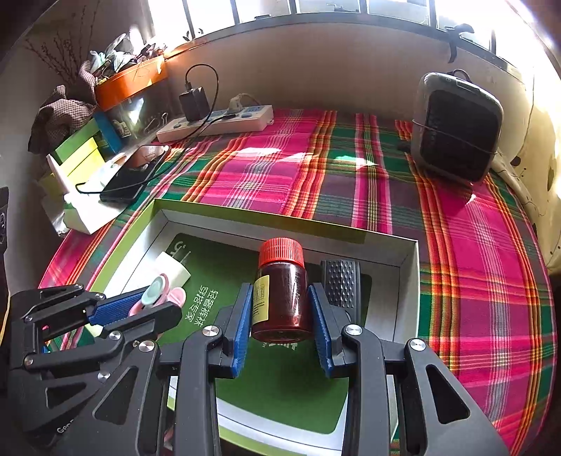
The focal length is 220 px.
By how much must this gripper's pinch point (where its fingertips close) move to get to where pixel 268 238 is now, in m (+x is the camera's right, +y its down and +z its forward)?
(-0.010, -0.034, 0.046)

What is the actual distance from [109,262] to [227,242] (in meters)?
0.12

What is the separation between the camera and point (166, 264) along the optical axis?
0.16 metres

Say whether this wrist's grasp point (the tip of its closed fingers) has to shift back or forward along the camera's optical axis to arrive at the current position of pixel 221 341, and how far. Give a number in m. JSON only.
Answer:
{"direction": "back", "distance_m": 0.054}

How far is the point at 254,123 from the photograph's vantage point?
32.7 centimetres

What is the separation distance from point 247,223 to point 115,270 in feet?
0.45

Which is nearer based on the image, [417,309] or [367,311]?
[417,309]

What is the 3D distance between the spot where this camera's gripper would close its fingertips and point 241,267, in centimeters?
5.4

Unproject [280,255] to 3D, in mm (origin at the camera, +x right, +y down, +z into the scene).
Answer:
(0, 11, 119)

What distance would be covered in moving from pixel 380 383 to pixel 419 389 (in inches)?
0.53

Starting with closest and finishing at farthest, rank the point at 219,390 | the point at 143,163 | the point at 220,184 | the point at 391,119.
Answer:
the point at 219,390 → the point at 220,184 → the point at 143,163 → the point at 391,119

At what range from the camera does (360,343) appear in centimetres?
6.9

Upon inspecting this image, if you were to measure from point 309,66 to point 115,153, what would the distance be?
554mm

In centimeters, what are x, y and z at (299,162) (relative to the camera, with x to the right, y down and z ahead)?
(2.4, -9.0, 25.8)

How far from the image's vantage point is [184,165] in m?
0.30

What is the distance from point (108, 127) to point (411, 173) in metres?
0.70

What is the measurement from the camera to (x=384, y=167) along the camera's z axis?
238 millimetres

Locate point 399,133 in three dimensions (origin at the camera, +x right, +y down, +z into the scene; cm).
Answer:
(20.2, -17.1, 29.5)

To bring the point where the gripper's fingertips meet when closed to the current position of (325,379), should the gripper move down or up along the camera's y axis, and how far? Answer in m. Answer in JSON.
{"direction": "down", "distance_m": 0.054}

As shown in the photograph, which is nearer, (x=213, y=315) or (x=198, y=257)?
(x=213, y=315)

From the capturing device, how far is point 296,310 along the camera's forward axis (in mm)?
97

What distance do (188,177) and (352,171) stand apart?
210 mm

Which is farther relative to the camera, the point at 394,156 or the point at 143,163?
the point at 143,163

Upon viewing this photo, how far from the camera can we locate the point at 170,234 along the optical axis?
207 mm

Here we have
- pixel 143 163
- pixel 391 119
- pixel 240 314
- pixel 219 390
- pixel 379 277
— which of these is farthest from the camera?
pixel 391 119

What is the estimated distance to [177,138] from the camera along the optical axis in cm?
37.9

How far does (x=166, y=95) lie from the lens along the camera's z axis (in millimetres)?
469
